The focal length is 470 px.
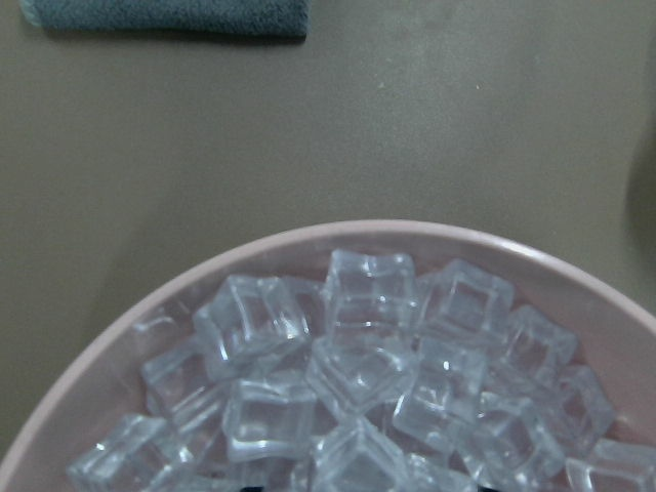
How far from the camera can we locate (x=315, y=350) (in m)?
0.165

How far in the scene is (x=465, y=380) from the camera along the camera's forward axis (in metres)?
0.166

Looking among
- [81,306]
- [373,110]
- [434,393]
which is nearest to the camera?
[434,393]

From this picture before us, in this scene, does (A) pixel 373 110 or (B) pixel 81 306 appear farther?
(A) pixel 373 110

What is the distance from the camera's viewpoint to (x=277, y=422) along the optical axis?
154 millimetres

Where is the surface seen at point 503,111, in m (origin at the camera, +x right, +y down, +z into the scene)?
(0.083, -0.064, 0.227)

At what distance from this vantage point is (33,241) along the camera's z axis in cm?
20.0

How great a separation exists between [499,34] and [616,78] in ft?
0.207

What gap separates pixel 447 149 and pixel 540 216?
0.054 m

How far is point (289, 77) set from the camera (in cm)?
21.8

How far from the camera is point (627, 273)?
224 mm

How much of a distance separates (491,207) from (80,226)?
0.183 metres

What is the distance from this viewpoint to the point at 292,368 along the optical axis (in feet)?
0.534

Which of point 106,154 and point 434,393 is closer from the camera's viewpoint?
point 434,393

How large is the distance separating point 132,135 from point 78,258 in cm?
5.8

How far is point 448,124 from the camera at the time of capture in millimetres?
223

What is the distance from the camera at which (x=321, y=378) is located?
159mm

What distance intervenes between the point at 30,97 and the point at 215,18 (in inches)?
3.46

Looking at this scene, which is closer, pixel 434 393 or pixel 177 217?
pixel 434 393

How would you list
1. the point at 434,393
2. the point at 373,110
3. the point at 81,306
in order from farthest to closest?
the point at 373,110 → the point at 81,306 → the point at 434,393

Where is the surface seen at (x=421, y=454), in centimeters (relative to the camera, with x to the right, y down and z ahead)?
(3.0, 6.8, 15.3)

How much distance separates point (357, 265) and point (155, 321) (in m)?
0.081

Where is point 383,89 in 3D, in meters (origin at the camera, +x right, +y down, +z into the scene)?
(0.025, -0.072, 0.222)
